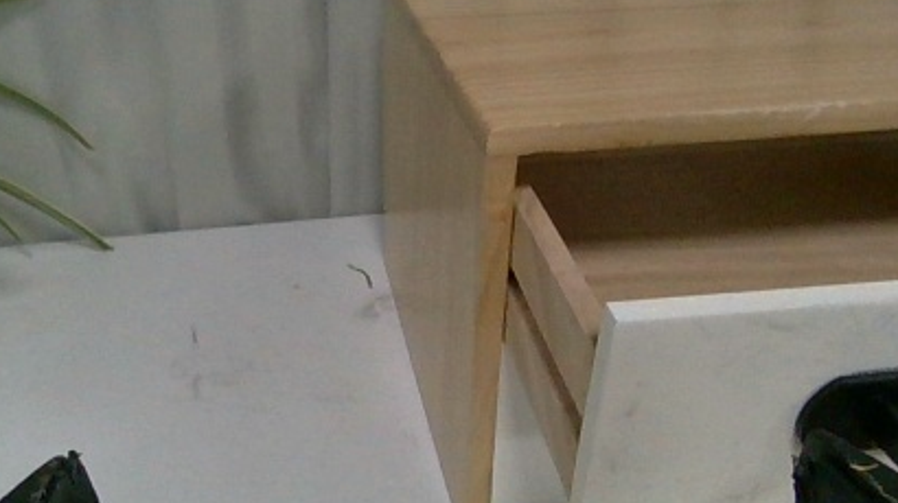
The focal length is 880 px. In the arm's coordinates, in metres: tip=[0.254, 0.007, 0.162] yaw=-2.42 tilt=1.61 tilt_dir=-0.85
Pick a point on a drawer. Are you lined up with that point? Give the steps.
Drawer: at (712, 399)
Going straight down, the gripper lands: below the image
Offset right in the image ≈ 0.096 m
Offset up in the image ≈ 0.114 m
Image right, in the arm's axes = (cos(yaw), sin(yaw)) = (cos(-2.42), sin(-2.42)) = (-0.751, -0.661)
Image up, in the arm's axes = (-sin(yaw), cos(yaw)) = (0.661, -0.751)
Move = offset right * image right + offset up * image up = 0.096 * (-0.751, -0.661) + 0.114 * (0.661, -0.751) = (0.003, -0.149) m
Goal = tip + move = (0.254, 0.007) + (0.003, -0.149) = (0.257, -0.142) m
Length of the move = sqrt(0.003^2 + (-0.149)^2) = 0.149 m
Lined up (within 0.02 m)? 0.149 >= 0.02, so no
